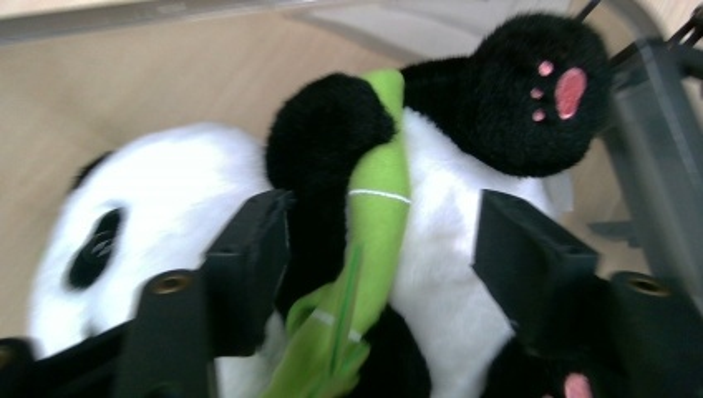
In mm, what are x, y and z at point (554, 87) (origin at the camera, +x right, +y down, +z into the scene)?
(57, -32, 101)

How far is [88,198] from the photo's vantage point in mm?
126

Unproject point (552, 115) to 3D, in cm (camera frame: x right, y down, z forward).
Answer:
(5.8, -2.4, 10.3)

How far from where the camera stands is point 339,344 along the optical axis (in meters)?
0.096

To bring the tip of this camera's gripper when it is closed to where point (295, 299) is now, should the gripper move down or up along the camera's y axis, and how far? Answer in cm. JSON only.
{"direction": "down", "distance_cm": 2.5}

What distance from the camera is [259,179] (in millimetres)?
125

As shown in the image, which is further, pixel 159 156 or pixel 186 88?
pixel 186 88

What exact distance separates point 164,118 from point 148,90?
0.024m

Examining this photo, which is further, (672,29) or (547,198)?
(672,29)

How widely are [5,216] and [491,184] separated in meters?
0.274

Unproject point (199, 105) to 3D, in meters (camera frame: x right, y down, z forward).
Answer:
(-0.101, -0.062, 0.238)

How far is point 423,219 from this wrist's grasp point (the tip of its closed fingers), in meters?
0.014

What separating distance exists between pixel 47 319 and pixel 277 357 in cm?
7.2

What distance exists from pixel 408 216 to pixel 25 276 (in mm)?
231

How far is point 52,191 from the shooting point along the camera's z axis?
0.221 metres

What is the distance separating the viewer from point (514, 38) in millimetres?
103

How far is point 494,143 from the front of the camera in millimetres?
107

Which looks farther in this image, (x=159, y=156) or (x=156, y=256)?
(x=159, y=156)

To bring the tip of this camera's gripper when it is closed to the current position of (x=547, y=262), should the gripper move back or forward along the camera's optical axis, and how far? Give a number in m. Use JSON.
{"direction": "back", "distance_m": 0.048}

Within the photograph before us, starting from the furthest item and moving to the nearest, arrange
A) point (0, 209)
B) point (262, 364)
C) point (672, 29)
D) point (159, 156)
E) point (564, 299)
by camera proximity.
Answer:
point (672, 29)
point (0, 209)
point (159, 156)
point (262, 364)
point (564, 299)

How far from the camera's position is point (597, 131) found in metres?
0.109

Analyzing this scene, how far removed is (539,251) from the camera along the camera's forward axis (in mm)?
69

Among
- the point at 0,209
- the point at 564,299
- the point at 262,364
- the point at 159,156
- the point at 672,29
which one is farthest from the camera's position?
the point at 672,29

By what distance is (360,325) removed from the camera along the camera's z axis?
0.101 meters

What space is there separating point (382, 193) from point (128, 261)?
0.076 m

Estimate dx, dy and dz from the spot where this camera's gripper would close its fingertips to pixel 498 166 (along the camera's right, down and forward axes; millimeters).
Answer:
(39, -18, 5)

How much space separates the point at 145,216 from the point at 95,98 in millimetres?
178
